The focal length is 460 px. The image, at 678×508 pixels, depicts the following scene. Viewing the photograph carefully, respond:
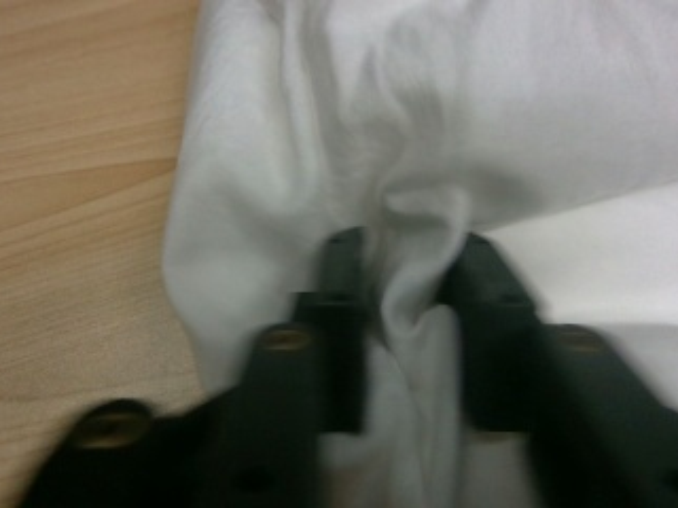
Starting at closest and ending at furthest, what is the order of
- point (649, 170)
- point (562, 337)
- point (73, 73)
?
1. point (562, 337)
2. point (649, 170)
3. point (73, 73)

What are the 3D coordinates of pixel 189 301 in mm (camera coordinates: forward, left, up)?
(100, 32, -10)

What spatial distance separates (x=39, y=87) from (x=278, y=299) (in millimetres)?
119

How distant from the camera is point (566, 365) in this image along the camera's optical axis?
6.5 centimetres

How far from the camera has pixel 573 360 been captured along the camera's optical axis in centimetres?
6.6

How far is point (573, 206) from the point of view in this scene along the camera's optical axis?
0.391 ft

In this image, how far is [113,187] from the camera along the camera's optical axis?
0.447 ft

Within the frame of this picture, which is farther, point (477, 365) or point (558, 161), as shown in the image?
point (558, 161)

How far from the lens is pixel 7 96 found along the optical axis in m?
0.154

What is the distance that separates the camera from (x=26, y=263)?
126 millimetres

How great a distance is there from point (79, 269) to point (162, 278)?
2.9cm

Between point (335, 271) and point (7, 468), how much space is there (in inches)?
3.34

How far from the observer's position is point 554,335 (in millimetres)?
72

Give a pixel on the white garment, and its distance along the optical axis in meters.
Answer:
(422, 231), 0.108 meters

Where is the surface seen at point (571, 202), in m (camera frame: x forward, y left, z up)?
(0.119, -0.062, 0.014)

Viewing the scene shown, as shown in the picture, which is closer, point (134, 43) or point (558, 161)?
point (558, 161)

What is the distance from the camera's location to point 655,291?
0.342ft

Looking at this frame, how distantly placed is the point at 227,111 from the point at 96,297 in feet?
0.194
